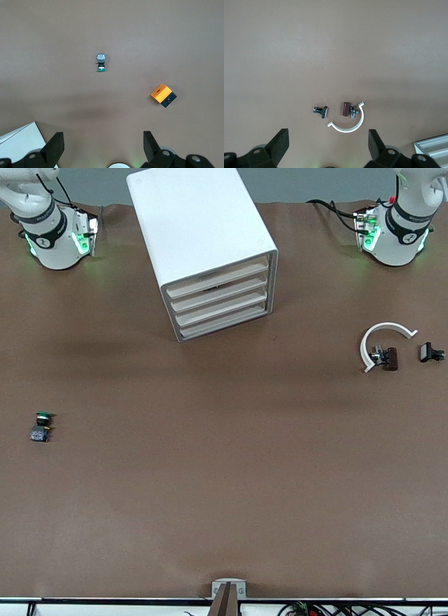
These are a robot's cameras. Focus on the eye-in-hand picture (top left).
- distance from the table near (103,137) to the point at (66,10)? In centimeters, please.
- 62.9 centimeters
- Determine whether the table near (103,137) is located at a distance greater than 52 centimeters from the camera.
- yes
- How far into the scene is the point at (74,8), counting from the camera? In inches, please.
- 23.7 inches
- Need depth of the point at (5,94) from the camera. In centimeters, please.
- 65.9 centimeters
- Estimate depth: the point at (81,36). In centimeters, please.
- 61.7 centimeters
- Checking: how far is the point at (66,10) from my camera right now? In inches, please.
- 23.7 inches
